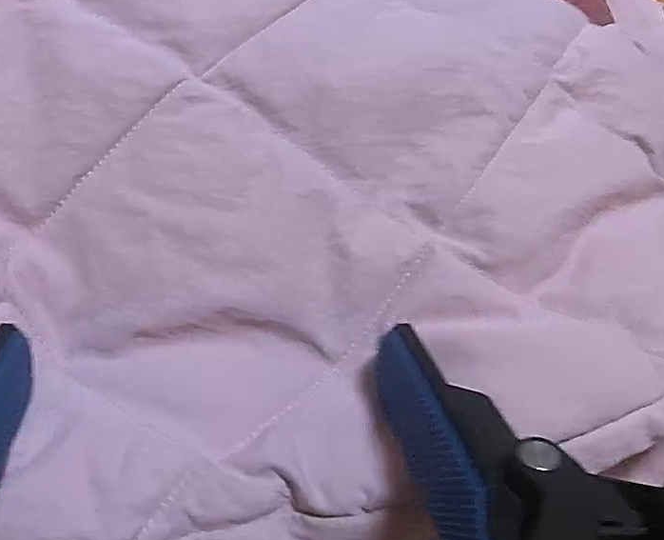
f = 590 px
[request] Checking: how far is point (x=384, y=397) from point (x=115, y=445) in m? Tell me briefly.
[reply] The straight-line distance between point (x=384, y=397) and point (x=115, y=445) is 0.053m.
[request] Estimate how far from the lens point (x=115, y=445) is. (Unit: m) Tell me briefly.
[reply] The distance from the camera to point (x=115, y=445) is 0.104m.
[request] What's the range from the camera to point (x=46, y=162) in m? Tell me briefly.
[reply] Relative to the camera, point (x=46, y=162) sits at a depth of 0.123m.
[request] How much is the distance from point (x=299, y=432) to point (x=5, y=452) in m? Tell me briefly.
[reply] The distance from point (x=299, y=432) to point (x=5, y=452) is 0.056m.
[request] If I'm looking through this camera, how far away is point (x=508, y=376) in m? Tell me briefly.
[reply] Seen from the camera, point (x=508, y=376) lies at a depth of 0.124m.
